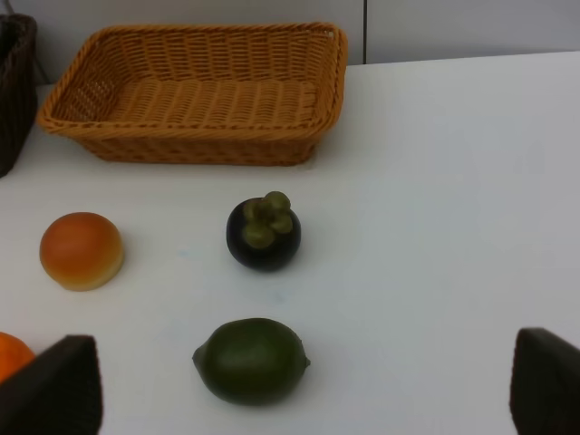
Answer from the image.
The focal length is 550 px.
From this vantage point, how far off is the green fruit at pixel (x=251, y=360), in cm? 36.2cm
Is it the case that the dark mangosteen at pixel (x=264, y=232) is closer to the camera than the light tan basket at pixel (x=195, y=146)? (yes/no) yes
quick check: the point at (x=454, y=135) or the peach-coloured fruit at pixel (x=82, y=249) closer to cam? the peach-coloured fruit at pixel (x=82, y=249)
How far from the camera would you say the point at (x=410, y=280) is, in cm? 45.5cm
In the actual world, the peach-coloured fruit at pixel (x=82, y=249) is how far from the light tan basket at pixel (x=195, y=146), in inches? 5.9in
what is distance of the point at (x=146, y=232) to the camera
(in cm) 51.4cm
